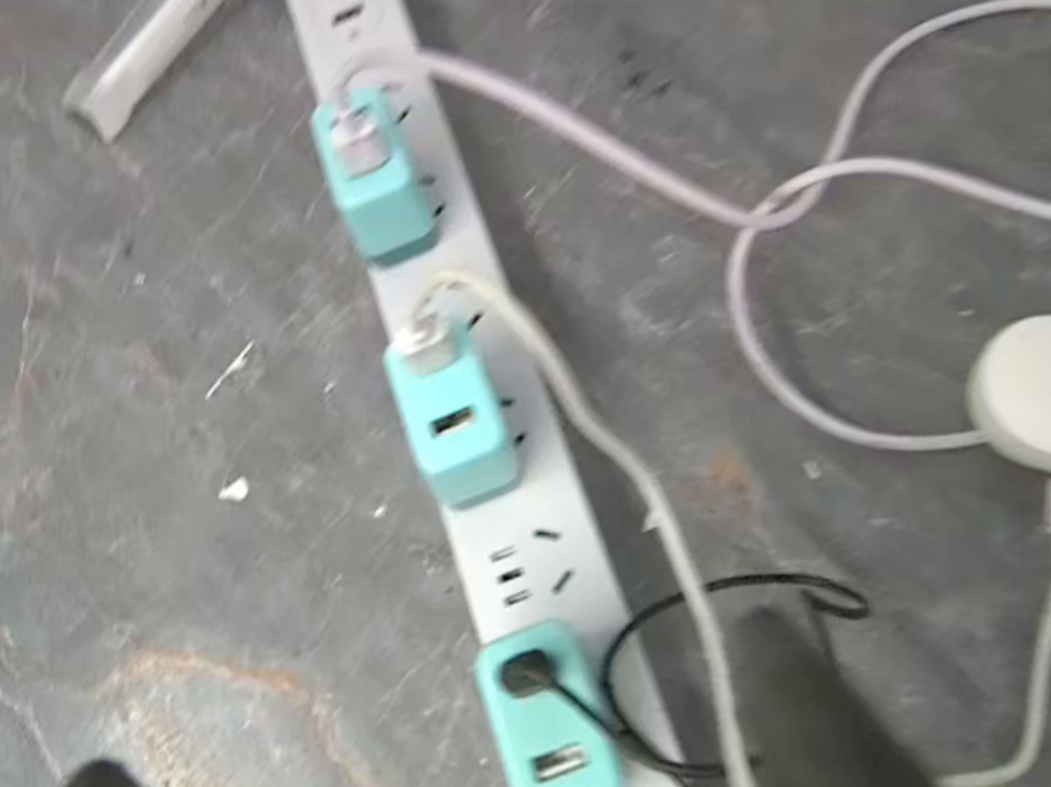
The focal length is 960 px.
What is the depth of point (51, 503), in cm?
36.6
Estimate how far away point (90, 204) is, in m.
0.44
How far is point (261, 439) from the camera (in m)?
0.37
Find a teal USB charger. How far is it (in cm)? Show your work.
Pixel: (556, 746)
Endpoints: (496, 740), (602, 709)
Apparent size = sqrt((602 - 496)^2 + (740 - 709)^2) = 110 px
Physical size ≈ 3.2 cm
Distance = focal length * physical size / apparent size = 960 * 3.2 / 110 = 27.9 cm
